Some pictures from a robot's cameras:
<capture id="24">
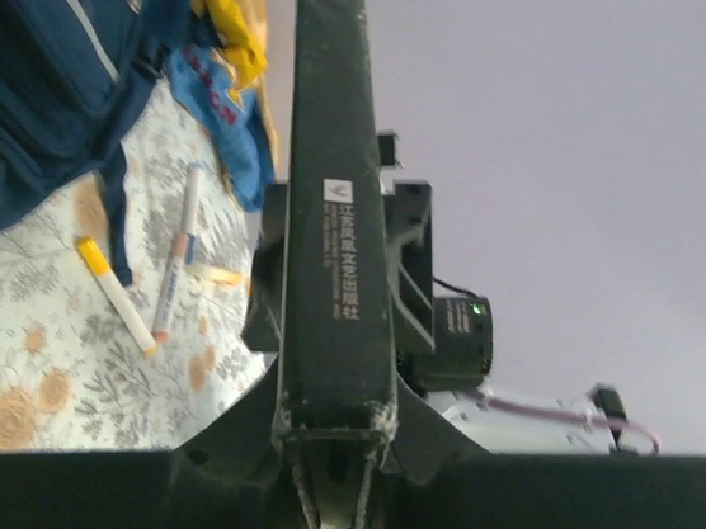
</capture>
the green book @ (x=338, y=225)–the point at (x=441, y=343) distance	28.8 centimetres
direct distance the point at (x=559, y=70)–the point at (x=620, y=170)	16.9 centimetres
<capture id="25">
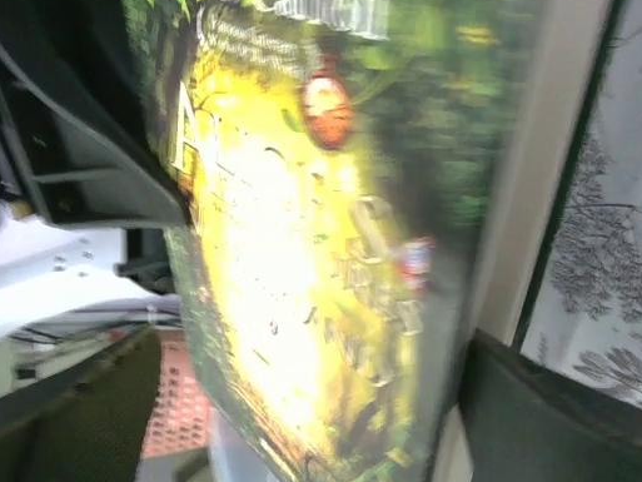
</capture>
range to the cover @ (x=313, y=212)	15.0 centimetres
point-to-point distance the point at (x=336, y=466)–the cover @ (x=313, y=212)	8.5 centimetres
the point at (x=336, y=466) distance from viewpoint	17.3 centimetres
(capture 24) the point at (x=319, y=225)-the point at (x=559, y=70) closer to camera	the point at (x=319, y=225)
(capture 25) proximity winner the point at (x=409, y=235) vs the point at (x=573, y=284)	the point at (x=409, y=235)
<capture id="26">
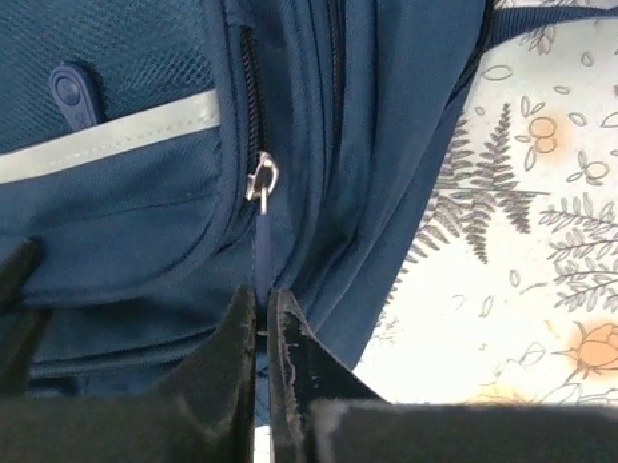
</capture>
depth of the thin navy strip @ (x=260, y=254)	17.0 centimetres
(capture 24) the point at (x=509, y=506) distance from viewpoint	3.1 centimetres
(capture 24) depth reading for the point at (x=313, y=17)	11.4 centimetres
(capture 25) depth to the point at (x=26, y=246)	48.1 centimetres
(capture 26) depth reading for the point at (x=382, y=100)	19.8 centimetres
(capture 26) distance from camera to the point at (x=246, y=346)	10.3 centimetres
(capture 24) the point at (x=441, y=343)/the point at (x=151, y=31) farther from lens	the point at (x=151, y=31)
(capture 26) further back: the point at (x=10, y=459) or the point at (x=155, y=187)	the point at (x=155, y=187)
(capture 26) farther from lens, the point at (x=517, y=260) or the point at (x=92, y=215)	the point at (x=517, y=260)
